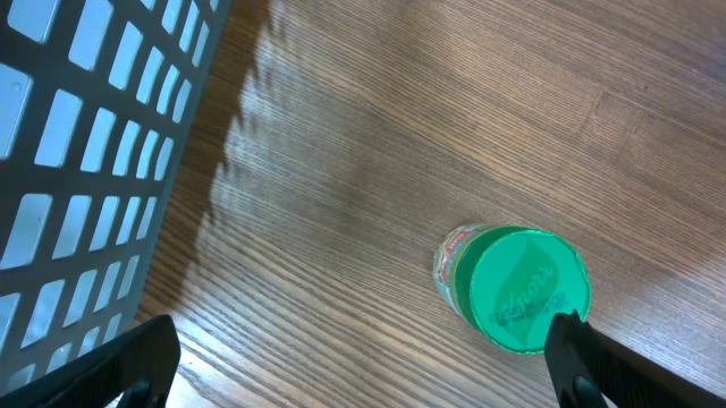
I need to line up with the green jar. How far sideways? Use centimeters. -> right 7.7 centimeters
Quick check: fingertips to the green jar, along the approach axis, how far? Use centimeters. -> 8.6 centimeters
